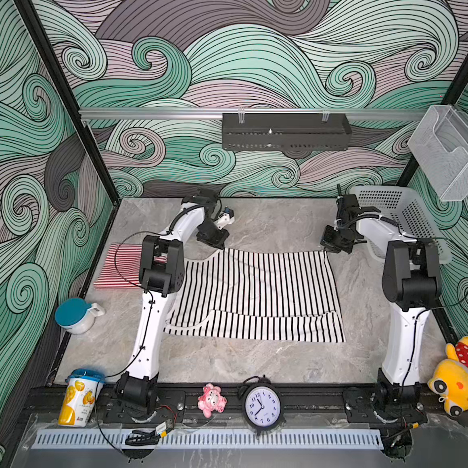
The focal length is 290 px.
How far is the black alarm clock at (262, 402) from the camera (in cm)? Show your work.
Physical size ≈ 10.2 cm
Edge pixels: (243, 411), (281, 393)
Size in the image = √((281 − 243)² + (411 − 393)²) = 42 px
Distance from the camera = focal length × physical size / size in the image = 290 × 10.2 / 42 = 70.4 cm
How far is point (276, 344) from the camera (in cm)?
85.3
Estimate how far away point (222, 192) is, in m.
1.252
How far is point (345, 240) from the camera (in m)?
0.897
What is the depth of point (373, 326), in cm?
89.0
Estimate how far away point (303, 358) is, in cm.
83.0
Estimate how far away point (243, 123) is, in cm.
95.7
